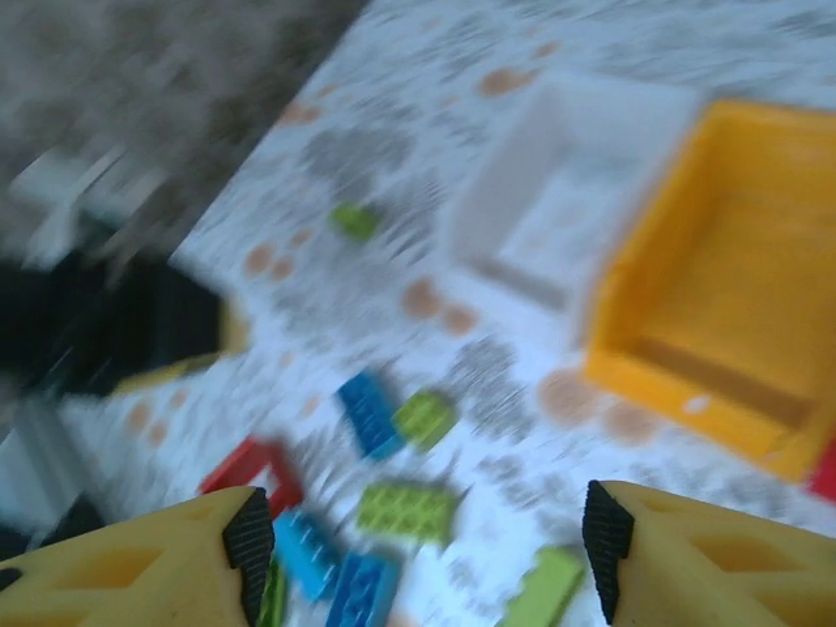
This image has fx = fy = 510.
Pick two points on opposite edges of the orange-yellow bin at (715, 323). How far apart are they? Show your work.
Real size ~ 18.7 cm
Opposite edges: (705, 433), (752, 103)
Size in the image = sqrt((752 - 705)**2 + (433 - 103)**2) = 333 px
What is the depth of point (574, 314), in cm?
30.4
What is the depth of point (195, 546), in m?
0.068
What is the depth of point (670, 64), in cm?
42.0
